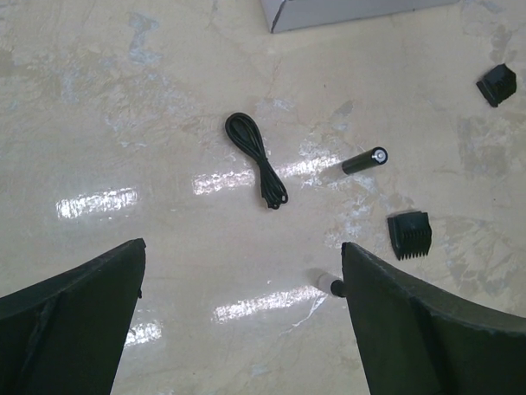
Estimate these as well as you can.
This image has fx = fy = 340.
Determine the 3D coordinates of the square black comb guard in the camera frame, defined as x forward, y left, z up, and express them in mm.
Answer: (386, -171, -44)
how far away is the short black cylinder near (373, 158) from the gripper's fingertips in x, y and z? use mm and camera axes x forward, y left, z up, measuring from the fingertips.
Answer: (182, -118, 56)
